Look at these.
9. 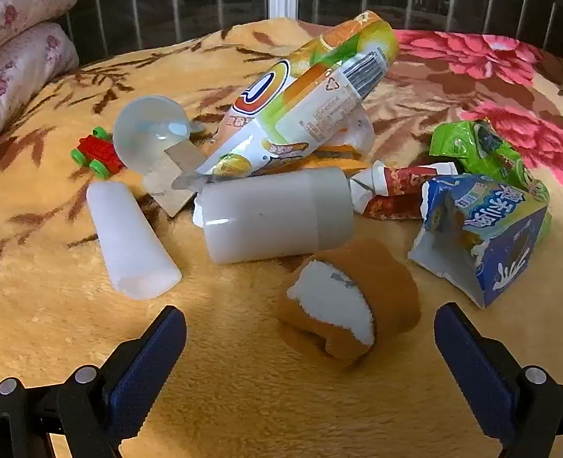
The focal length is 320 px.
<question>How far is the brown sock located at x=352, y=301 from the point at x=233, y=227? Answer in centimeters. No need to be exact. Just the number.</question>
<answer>8</answer>
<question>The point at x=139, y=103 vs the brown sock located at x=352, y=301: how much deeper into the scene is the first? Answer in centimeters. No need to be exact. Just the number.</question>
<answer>11</answer>
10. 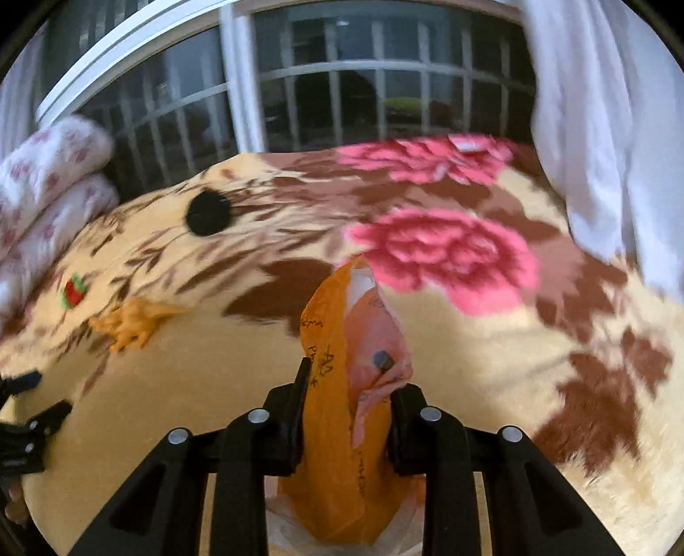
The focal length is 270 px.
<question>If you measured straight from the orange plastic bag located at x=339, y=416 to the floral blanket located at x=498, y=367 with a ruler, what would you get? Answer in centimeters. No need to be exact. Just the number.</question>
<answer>12</answer>
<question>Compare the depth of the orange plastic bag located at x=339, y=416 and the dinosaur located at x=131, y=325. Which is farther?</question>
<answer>dinosaur</answer>
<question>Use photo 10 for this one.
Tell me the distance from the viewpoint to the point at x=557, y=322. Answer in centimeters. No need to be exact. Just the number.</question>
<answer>17</answer>
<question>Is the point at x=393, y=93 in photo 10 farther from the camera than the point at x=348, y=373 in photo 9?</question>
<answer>Yes</answer>
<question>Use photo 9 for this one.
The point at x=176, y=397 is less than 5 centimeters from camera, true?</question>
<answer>No</answer>
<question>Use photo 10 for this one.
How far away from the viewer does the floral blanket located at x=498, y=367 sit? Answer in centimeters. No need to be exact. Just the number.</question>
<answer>15</answer>
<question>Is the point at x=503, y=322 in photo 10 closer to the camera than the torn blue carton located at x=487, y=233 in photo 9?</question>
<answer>No</answer>
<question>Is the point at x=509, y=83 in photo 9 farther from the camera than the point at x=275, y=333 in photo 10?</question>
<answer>Yes</answer>
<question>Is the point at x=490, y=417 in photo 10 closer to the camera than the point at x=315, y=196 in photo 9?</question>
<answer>Yes</answer>
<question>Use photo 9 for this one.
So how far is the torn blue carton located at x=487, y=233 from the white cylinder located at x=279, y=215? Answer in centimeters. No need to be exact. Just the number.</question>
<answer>10</answer>
